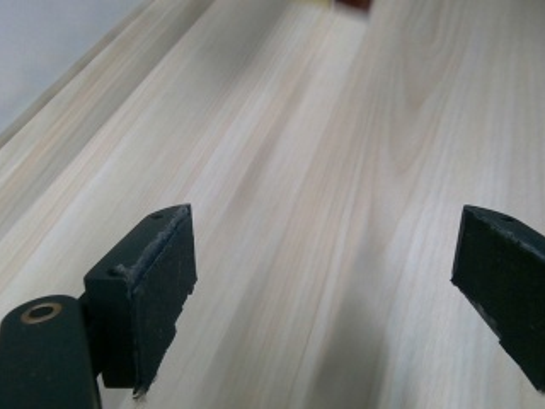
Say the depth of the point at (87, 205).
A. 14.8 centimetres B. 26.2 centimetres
A

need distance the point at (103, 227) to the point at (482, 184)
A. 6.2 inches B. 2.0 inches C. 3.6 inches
A

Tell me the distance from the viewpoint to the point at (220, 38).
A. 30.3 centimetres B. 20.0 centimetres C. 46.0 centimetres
B

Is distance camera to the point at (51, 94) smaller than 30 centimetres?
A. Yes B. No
A

